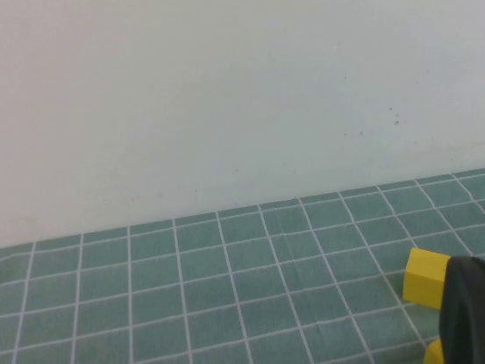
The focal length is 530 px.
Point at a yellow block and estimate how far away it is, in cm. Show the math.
Pixel: (425, 269)
Endpoints: (420, 303), (429, 251)
Size in the image = √((429 - 420)² + (303 - 251)²) = 53 px
Physical size ≈ 5.1 cm
Depth = focal length × physical size / size in the image = 530 × 5.1 / 53 = 51.0 cm
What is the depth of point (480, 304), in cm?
9.1
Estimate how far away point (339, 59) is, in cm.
60.8
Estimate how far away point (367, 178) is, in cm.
71.5
